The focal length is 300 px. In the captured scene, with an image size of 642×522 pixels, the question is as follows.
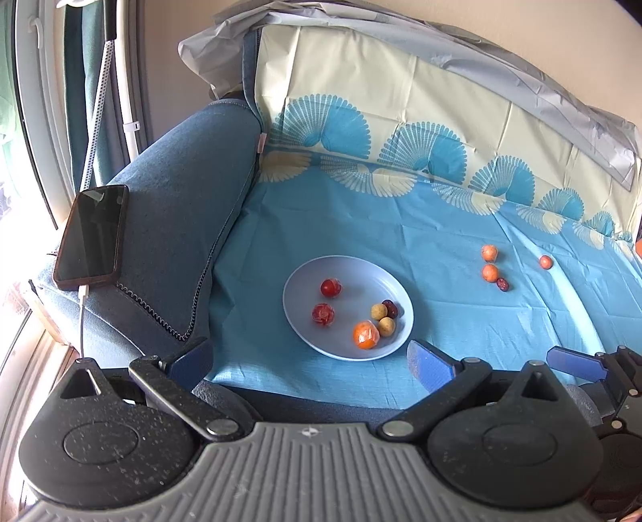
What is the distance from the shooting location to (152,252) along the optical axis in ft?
0.976

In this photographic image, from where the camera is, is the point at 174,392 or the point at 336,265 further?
the point at 336,265

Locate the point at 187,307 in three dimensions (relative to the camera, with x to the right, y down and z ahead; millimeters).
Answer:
(-149, 48, 333)

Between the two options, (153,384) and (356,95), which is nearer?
(153,384)

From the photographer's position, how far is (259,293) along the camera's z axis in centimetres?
44.3

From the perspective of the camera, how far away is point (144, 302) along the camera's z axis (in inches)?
10.36

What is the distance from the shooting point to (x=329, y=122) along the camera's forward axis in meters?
0.696

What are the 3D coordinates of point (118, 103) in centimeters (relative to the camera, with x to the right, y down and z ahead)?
(-58.8, -49.9, 66.4)

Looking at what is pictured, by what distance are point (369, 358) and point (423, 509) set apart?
1.110 feet

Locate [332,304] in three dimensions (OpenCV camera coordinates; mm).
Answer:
(30, 55, 444)

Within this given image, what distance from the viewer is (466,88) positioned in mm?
617

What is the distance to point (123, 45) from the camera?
479mm

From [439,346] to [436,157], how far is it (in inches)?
21.69

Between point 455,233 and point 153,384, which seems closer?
point 153,384

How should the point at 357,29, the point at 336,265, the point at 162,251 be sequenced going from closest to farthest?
the point at 162,251 < the point at 336,265 < the point at 357,29

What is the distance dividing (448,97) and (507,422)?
82.5 cm

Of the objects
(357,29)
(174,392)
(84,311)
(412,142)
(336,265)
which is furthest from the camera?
(412,142)

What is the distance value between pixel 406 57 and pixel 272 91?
35.8 centimetres

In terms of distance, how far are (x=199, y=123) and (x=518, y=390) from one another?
0.654m

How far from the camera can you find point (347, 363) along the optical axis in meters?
0.381

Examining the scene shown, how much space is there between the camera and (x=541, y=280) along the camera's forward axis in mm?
552

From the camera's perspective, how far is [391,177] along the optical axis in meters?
0.754

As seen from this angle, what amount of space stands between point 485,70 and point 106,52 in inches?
37.80
